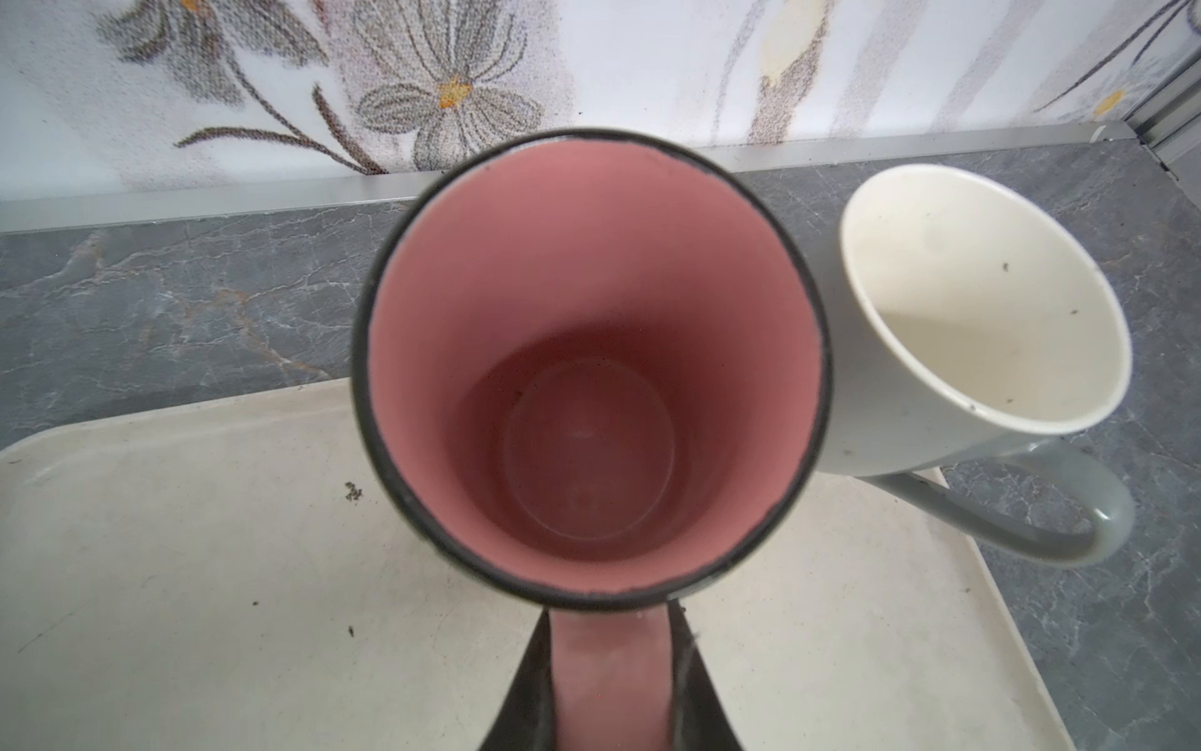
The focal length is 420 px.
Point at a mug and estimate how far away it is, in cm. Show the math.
Position in the image: (982, 335)
Edges: (970, 173), (976, 536)
Size in pixels = √((976 - 970)² + (536 - 173)²) = 363 px
Physical size ≈ 11.0 cm
Distance = focal length × physical size / size in pixels = 420 × 11.0 / 363 = 12.7 cm
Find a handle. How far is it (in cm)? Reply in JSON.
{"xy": [1053, 457], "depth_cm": 11.4}
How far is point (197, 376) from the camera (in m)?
0.184
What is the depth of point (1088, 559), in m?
0.114
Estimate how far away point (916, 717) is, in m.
0.163
